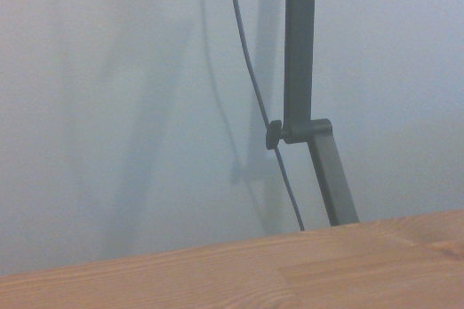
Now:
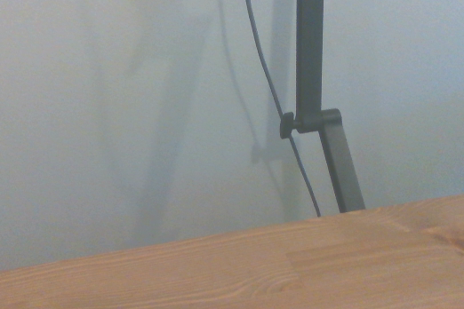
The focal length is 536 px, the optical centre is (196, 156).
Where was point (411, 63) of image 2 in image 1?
[398, 81]
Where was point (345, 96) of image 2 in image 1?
[330, 113]
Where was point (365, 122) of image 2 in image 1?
[351, 142]
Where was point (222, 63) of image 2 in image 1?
[202, 72]
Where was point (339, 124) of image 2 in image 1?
[329, 135]
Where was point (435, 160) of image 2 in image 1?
[421, 185]
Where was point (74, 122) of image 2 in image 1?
[38, 132]
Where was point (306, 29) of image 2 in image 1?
[294, 30]
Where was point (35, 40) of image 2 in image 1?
out of view
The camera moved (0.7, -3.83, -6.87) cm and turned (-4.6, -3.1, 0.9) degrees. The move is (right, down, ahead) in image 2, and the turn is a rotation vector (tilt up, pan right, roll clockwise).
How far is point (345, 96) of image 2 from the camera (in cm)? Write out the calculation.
Match in image 1: (330, 113)
Lens distortion: small
With the camera's turn undone = (330, 113) rotated by (4.6, 3.1, -0.9) degrees = (362, 66)
Shift in y = 66 - 96 = -30 px
Pixels from centre = 66 - 156 = -90 px
Depth = (focal length × move down - pixels from centre × move ahead) / shift = (536 × (-3.83) - (-90) × (-6.87)) / (-30) = (-2052.88 - 618.3) / (-30) = -2671.18 / (-30) = 89.0 cm
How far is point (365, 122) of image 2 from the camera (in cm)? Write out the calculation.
Match in image 1: (351, 142)
Lens distortion: small
With the camera's turn undone = (351, 142) rotated by (4.6, 3.1, -0.9) degrees = (383, 95)
Shift in y = 95 - 122 = -27 px
Pixels from centre = 95 - 156 = -61 px
Depth = (focal length × move down - pixels from centre × move ahead) / shift = (536 × (-3.83) - (-61) × (-6.87)) / (-27) = (-2052.88 - 419.07) / (-27) = -2471.95 / (-27) = 91.6 cm
